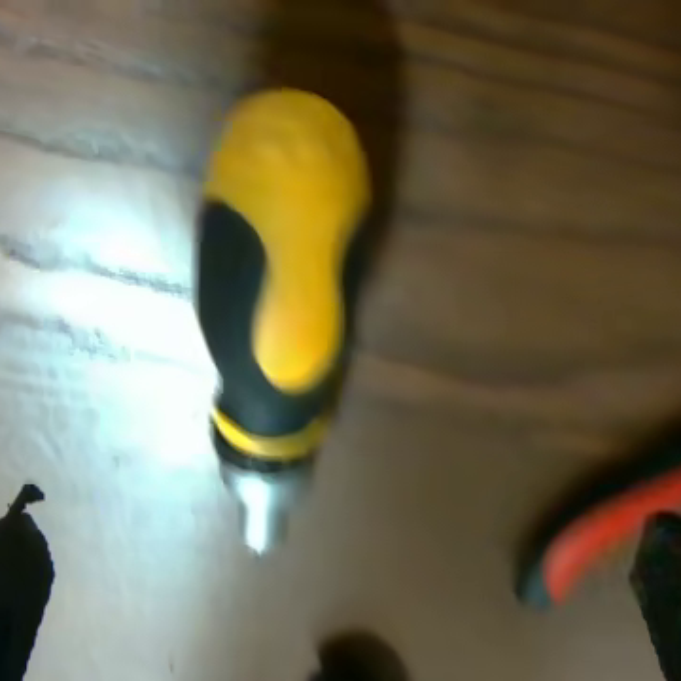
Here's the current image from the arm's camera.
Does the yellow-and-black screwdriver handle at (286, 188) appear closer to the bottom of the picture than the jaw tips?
No.
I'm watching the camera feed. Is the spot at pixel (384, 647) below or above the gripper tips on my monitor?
The spot at pixel (384, 647) appears below the gripper tips in the picture.
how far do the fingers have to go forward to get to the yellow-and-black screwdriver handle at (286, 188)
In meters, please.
I'd say 0.022 meters.
